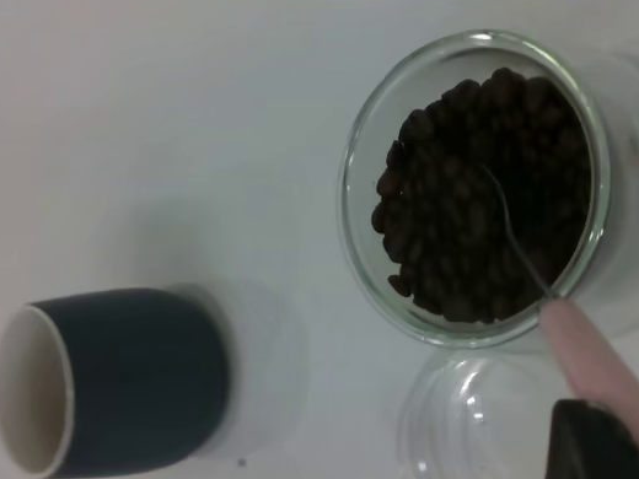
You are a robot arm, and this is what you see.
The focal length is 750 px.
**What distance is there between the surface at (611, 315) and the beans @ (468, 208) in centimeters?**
around 7.6 centimetres

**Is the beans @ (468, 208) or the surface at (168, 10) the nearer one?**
the beans @ (468, 208)

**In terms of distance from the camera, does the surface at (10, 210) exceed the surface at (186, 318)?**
yep

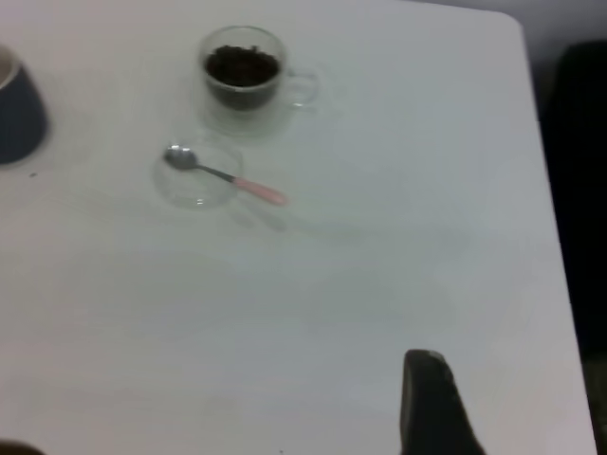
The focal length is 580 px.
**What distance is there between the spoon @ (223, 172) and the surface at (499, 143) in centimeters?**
around 28.9 centimetres

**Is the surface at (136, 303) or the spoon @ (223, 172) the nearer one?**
the surface at (136, 303)

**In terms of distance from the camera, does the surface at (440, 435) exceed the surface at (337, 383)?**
nope

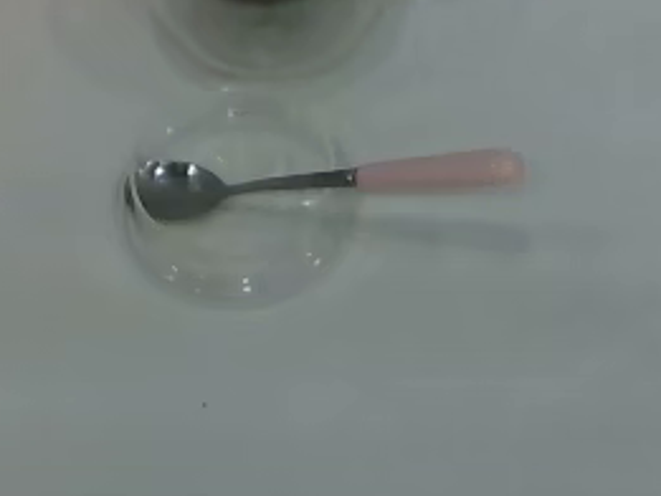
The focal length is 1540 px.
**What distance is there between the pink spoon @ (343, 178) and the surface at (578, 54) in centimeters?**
around 10.4 centimetres

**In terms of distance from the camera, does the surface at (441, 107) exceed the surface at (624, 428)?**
yep

